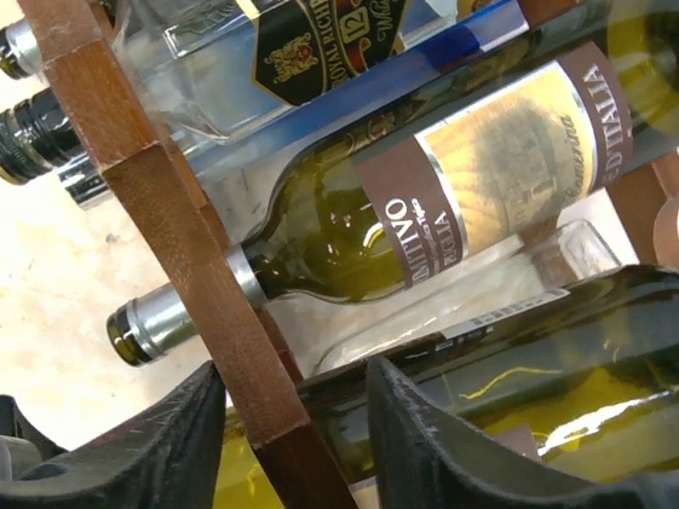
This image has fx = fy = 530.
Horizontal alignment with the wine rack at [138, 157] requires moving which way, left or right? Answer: Left.
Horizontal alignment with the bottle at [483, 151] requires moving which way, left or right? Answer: Right.
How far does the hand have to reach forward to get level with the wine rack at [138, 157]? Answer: Roughly 19 mm.
